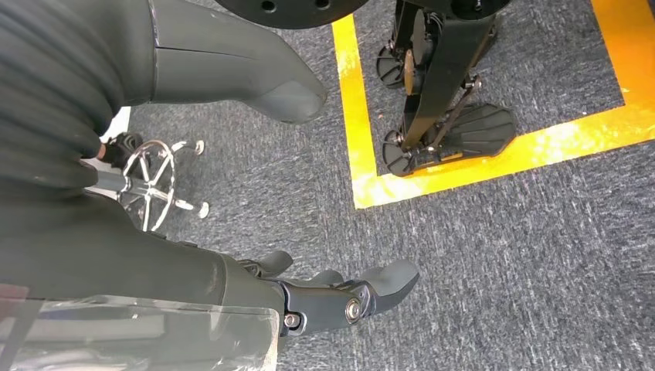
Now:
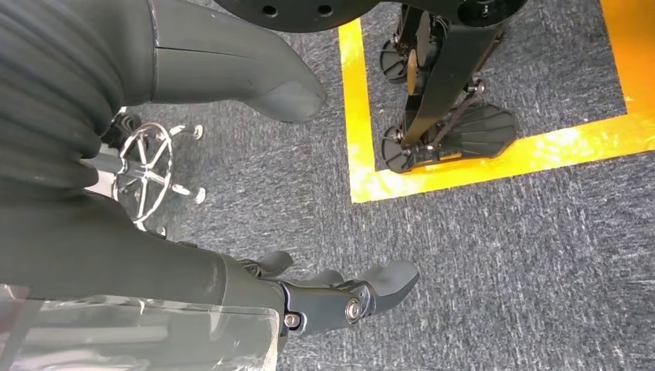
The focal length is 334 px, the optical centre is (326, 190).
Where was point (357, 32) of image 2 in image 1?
[352, 42]
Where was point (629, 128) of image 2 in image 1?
[628, 119]
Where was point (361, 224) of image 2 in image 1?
[365, 229]
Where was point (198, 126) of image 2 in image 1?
[200, 141]
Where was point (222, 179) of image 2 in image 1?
[224, 193]
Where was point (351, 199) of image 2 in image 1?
[355, 205]
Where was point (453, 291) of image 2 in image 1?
[462, 292]
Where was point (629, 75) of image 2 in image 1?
[623, 67]
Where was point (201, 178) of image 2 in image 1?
[205, 193]
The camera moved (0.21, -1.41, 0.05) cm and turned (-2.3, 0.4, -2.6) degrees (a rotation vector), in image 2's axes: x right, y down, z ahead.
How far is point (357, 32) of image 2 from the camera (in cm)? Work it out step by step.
Match in image 1: (352, 42)
Lens distortion: small
Without the rotation = (352, 42) rotated by (2.3, -0.4, 2.6) degrees = (357, 27)
Disparity in y = 27 − 32 = -5 px, too small to triangulate
Depth by eye ≈ 84.8 cm
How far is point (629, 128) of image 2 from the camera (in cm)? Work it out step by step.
Match in image 1: (628, 119)
Lens distortion: small
Without the rotation = (628, 119) rotated by (2.3, -0.4, 2.6) degrees = (630, 119)
Disparity in y = 119 − 128 = -9 px, too small to triangulate
Depth by eye ≈ 51.8 cm
